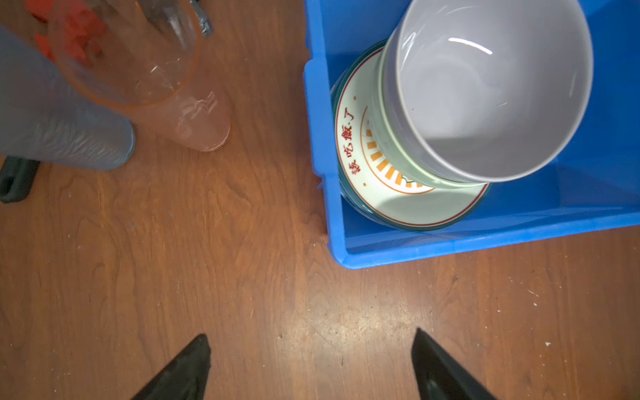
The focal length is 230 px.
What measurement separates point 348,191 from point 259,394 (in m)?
0.248

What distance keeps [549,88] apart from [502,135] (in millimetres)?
41

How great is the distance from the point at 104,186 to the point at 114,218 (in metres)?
0.036

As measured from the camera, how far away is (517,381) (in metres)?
0.319

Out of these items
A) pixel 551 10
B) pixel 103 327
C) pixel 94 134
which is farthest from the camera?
pixel 103 327

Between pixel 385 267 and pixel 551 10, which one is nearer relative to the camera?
pixel 551 10

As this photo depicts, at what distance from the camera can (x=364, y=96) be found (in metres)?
0.264

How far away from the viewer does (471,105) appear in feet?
0.748

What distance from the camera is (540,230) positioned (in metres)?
0.222

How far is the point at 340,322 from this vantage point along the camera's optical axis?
0.288 metres

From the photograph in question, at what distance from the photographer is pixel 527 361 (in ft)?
1.061

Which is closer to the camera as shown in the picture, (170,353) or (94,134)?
(94,134)

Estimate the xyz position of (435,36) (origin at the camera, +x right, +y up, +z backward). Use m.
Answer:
(0.098, 0.130, -0.207)

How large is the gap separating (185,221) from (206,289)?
7.9 cm

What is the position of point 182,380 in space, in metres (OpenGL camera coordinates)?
(-0.043, -0.053, -0.070)

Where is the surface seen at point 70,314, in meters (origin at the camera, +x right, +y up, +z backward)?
(-0.277, -0.119, -0.243)

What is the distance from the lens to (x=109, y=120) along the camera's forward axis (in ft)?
0.733

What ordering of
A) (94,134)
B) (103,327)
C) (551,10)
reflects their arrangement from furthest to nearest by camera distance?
(103,327) > (94,134) > (551,10)

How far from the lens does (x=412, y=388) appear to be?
0.297 meters

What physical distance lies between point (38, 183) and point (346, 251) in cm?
34.1

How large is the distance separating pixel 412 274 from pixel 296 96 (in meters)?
0.261

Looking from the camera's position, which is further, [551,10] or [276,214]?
[276,214]

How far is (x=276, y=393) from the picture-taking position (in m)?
0.271
